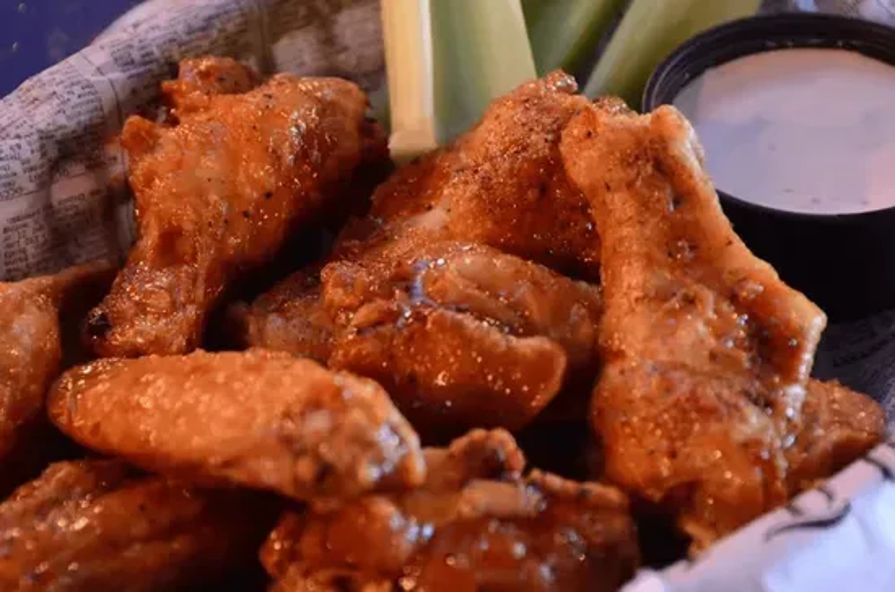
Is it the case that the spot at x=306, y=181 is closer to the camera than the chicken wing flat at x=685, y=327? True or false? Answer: false
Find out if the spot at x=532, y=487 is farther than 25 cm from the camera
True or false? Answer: true
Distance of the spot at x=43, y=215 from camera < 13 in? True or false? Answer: false
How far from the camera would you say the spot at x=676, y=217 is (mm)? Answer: around 357 mm
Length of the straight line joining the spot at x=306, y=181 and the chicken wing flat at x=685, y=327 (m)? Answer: around 0.112 m
